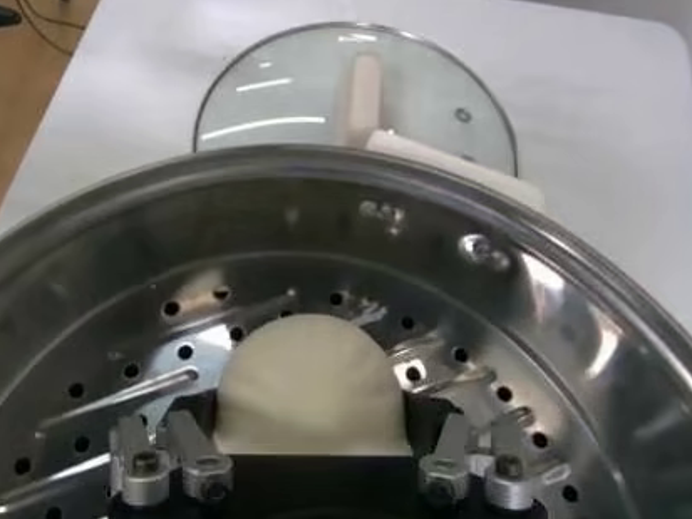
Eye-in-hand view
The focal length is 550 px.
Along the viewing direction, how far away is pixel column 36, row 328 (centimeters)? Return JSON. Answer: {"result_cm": 21.1}
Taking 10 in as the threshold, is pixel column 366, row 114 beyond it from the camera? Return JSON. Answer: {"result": true}
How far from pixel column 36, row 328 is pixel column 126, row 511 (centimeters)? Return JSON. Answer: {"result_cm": 11.3}
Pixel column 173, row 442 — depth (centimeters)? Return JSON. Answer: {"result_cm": 15.6}
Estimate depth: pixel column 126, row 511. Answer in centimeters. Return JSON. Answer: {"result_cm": 13.0}
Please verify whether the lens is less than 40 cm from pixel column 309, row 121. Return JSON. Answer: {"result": false}
